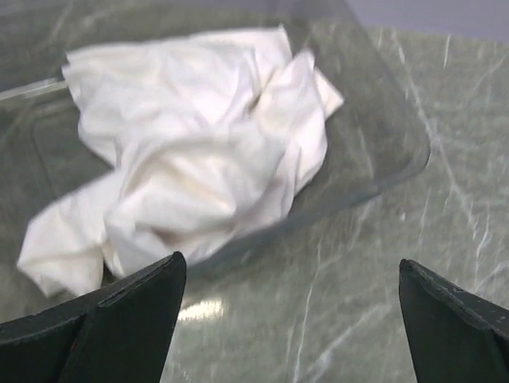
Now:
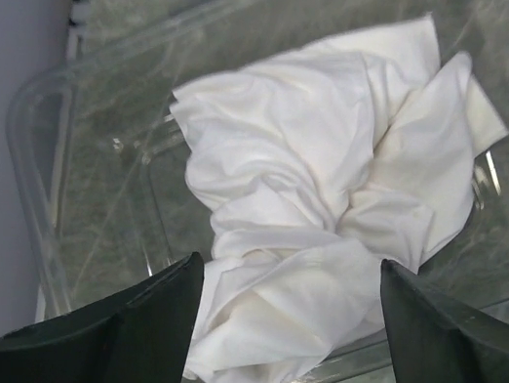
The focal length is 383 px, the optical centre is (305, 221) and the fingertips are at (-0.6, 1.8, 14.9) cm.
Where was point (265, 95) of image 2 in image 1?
[158, 62]
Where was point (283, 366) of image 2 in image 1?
[194, 240]
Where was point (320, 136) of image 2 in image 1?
[207, 91]
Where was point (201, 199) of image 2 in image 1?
[94, 149]
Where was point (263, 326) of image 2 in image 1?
[178, 189]
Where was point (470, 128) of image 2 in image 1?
[319, 96]
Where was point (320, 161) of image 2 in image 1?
[208, 108]
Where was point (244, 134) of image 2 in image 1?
[139, 89]
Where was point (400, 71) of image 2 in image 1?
[265, 56]
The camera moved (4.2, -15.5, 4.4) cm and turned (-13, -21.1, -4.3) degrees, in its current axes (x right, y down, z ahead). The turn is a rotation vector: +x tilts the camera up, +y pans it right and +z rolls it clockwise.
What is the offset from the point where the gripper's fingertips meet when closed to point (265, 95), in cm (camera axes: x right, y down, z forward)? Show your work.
Same point in image 1: (158, 62)
Lens distortion: small
Corrected for the turn = (158, 62) rotated by (13, 21.1, 4.3) degrees = (313, -44)
Disparity in y = -44 - 95 = -139 px
Pixels from centre = -44 - 221 = -265 px
Depth = (focal length * move down - pixels from centre * move ahead) / disparity = (383 * (-15.5) - (-265) * 4.4) / (-139) = (-5936.5 - (-1166)) / (-139) = -4770.5 / (-139) = 34.3 cm
Right of the camera = (x - centre x) * depth / focal length = (265 - 305) * 34.3 / 383 = -3.6 cm
Down from the camera = (y - centre y) * depth / focal length = (95 - 221) * 34.3 / 383 = -11.3 cm
From the fingertips = (right, down, depth) - fingertips = (-3.6, -11.3, 34.3) - (-0.6, 1.8, 14.9) = (-3.0, -13.1, 19.4) cm
Between the fingers? no
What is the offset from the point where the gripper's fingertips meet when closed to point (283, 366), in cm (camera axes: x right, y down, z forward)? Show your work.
Same point in image 1: (194, 240)
Lens distortion: small
Corrected for the turn = (194, 240) rotated by (13, 21.1, 4.3) degrees = (340, 149)
Disparity in y = 149 - 366 = -217 px
Pixels from centre = 149 - 221 = -72 px
Depth = (focal length * move down - pixels from centre * move ahead) / disparity = (383 * (-15.5) - (-72) * 4.4) / (-217) = (-5936.5 - (-316.8)) / (-217) = -5619.7 / (-217) = 25.9 cm
Right of the camera = (x - centre x) * depth / focal length = (283 - 305) * 25.9 / 383 = -1.5 cm
Down from the camera = (y - centre y) * depth / focal length = (366 - 221) * 25.9 / 383 = 9.8 cm
From the fingertips = (right, down, depth) - fingertips = (-1.5, 9.8, 25.9) - (-0.6, 1.8, 14.9) = (-0.9, 8.0, 11.0) cm
Between the fingers? no
